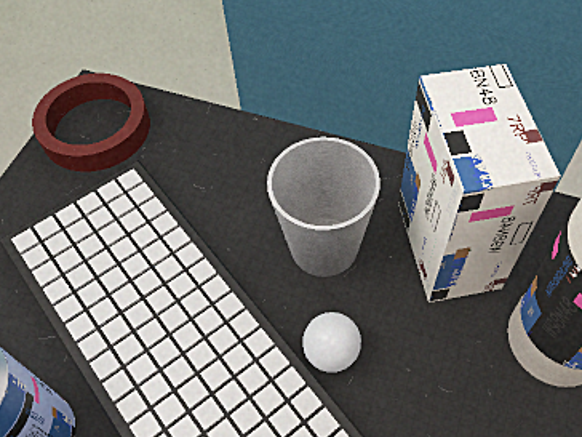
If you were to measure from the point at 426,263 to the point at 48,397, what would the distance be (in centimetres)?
27.9

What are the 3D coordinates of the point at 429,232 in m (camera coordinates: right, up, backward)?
(0.103, -0.011, -0.464)

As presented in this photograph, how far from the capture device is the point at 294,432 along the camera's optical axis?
1.453 feet

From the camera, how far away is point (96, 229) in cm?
53.8

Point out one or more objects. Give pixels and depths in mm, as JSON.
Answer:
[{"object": "keyboard", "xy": [203, 386], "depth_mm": 464}, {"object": "ball", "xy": [331, 341], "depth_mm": 449}]

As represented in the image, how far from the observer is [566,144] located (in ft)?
3.080

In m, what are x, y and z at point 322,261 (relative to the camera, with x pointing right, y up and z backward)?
(0.025, -0.033, -0.490)

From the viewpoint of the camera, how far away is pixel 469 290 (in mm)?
497

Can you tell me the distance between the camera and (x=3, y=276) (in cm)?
53.8

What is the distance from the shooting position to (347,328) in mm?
455

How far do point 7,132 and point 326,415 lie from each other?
5.344 feet

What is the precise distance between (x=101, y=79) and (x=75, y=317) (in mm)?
238

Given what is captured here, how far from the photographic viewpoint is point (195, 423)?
45.4cm

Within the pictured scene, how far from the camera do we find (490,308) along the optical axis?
19.64 inches
